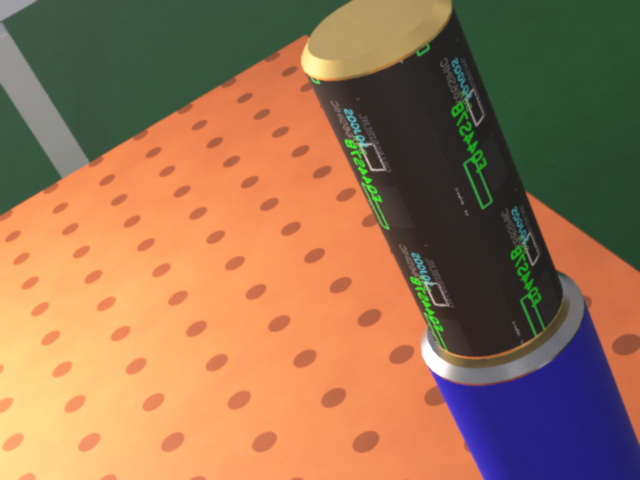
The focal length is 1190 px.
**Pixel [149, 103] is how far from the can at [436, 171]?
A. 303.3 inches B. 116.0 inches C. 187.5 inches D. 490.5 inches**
B. 116.0 inches

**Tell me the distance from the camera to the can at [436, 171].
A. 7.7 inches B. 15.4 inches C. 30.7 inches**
B. 15.4 inches

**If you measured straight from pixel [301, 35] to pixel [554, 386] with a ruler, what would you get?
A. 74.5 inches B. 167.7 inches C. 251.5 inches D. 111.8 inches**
D. 111.8 inches

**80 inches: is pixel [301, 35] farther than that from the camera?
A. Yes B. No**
A. Yes

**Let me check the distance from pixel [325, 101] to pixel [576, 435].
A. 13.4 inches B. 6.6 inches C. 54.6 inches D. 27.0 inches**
B. 6.6 inches

